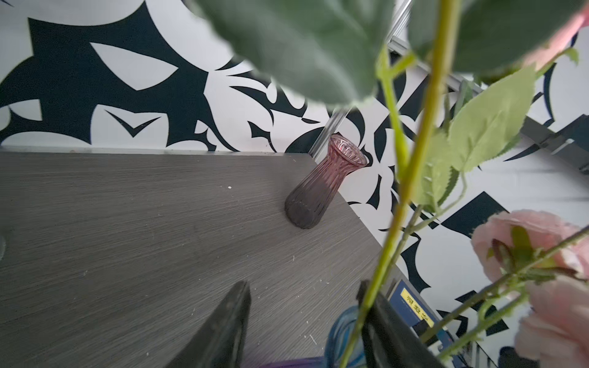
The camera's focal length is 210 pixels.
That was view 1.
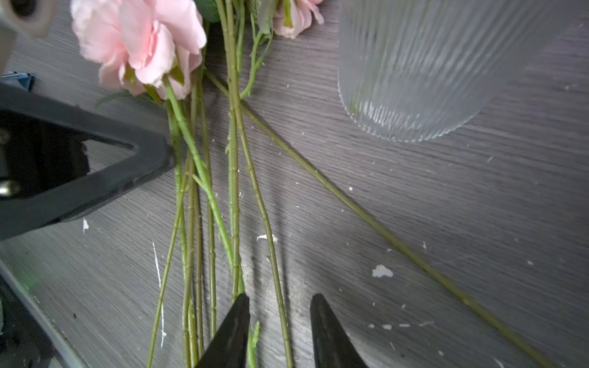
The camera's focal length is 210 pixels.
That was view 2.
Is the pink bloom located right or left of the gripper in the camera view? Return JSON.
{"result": "left"}

